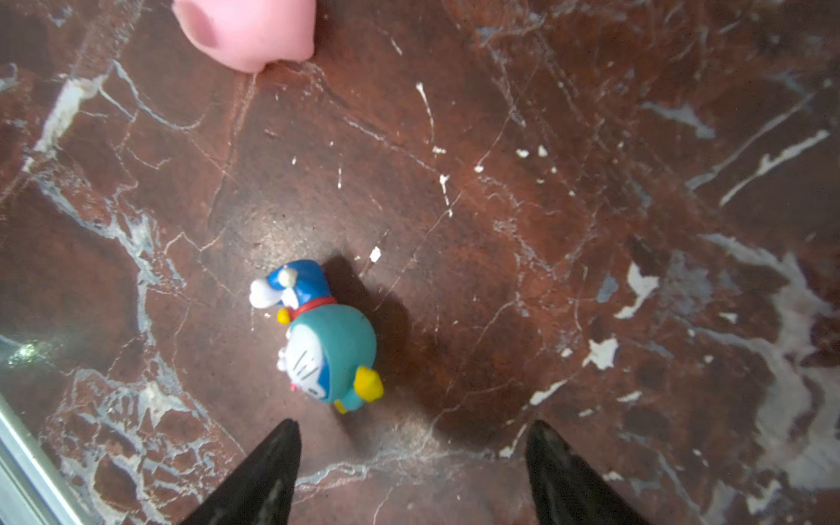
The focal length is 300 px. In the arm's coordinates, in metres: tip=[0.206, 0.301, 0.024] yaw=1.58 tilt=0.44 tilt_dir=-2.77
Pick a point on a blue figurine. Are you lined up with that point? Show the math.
Blue figurine: pixel (325, 336)
Spot straight below the gripper: (413, 407)
Gap right in the picture ~ -0.021 m
Gap up in the picture ~ 0.032 m
Picture right, in the arm's axes = (cos(yaw), sin(yaw)) = (cos(1.58), sin(1.58)) = (-0.009, 1.000)
Picture up, in the arm's axes = (-sin(yaw), cos(yaw)) = (-1.000, -0.009)
Move = gap right * picture right + gap up * picture up = -0.021 * (-0.009, 1.000) + 0.032 * (-1.000, -0.009) = (-0.032, -0.021) m
New position = tip + move = (0.206, 0.301) + (-0.032, -0.021) = (0.174, 0.280) m
Distance to move = sqrt((-0.032)**2 + (-0.021)**2) = 0.038 m
Lined up (within 0.02 m)? 0.038 >= 0.02, so no
